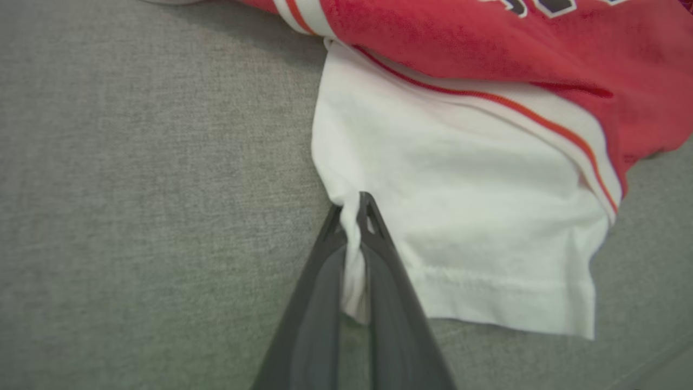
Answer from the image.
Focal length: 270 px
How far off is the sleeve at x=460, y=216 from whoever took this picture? 9.7 centimeters
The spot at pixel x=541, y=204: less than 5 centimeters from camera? no
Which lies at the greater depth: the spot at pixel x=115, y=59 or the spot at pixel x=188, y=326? the spot at pixel x=115, y=59
